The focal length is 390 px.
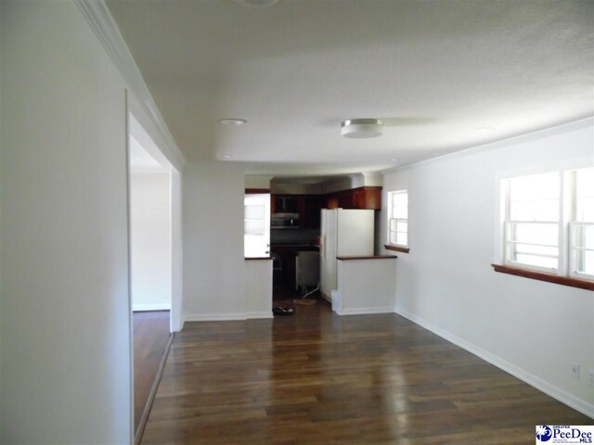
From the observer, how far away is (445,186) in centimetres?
478

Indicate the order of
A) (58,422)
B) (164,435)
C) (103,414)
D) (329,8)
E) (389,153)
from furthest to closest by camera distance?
(389,153)
(164,435)
(103,414)
(329,8)
(58,422)

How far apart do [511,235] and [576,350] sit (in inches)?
46.8

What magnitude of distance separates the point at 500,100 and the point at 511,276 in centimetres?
203

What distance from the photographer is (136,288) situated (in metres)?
6.18

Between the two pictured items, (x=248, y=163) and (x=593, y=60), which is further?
(x=248, y=163)

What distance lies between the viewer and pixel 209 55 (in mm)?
1702

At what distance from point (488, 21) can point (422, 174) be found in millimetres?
4032

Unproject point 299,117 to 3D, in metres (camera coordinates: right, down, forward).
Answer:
(0.02, -0.76, 2.80)

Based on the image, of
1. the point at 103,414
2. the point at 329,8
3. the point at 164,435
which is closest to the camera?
the point at 329,8

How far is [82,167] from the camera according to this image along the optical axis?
1298mm

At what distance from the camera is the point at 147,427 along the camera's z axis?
2.78 meters

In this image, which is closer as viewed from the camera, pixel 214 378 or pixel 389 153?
pixel 214 378

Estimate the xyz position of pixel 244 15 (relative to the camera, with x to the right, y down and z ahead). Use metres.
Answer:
(-0.18, -0.73, 1.36)

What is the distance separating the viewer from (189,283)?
5504mm

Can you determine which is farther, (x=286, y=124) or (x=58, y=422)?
(x=286, y=124)

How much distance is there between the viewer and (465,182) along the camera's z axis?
4.41 metres

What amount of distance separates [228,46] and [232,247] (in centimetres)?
416

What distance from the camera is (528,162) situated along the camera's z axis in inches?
139

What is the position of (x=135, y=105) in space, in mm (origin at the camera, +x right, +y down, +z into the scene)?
(-874, -634, 2086)

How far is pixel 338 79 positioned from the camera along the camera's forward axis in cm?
202

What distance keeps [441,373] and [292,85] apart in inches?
123

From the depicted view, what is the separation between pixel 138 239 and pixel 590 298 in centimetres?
573
